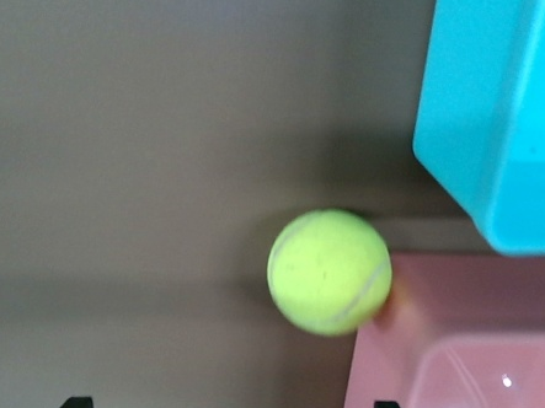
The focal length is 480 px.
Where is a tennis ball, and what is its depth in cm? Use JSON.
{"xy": [330, 266], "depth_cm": 24.9}
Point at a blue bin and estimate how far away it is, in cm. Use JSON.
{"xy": [538, 124], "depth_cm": 27.8}
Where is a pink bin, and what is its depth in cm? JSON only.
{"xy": [518, 364], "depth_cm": 34.9}
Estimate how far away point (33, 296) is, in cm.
28.4
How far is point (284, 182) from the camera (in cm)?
27.3
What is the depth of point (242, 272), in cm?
29.4
